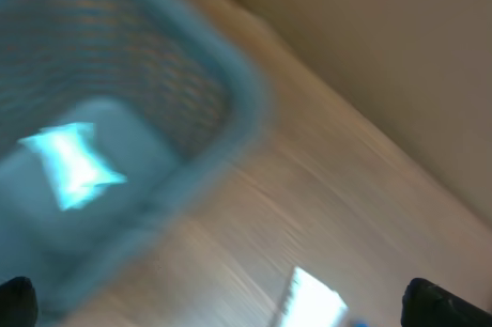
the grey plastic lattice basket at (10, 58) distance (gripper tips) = 0.435 meters.
